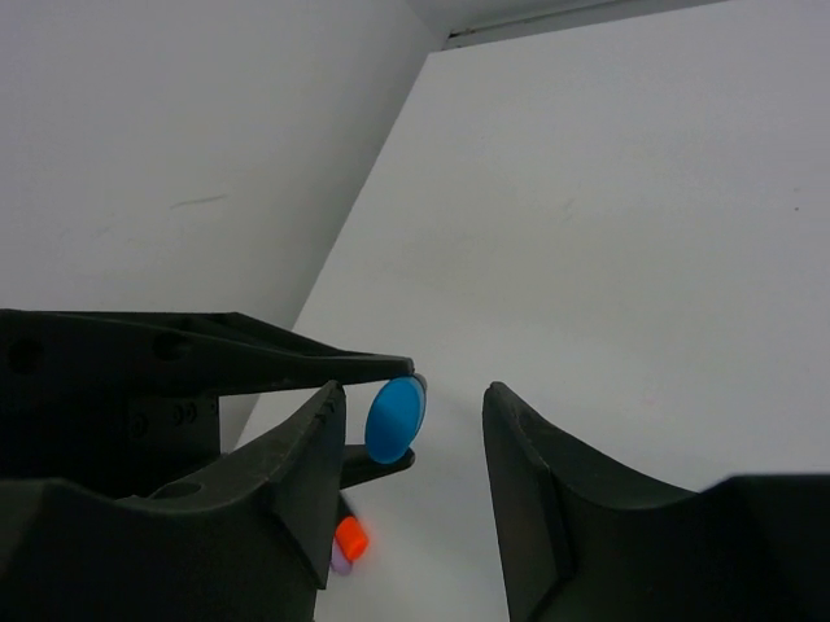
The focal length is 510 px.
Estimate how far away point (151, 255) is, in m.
0.67
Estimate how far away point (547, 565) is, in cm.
7.3
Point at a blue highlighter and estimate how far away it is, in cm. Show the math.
Position in the image: (396, 414)
Opposite edges: (384, 462), (405, 377)
Size in the image = √((405 - 384)² + (462 - 377)²) = 88 px
Actual size ≈ 2.8 cm
Distance = focal length · actual size / size in the image = 510 · 2.8 / 88 = 16.2 cm
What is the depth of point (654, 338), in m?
0.39
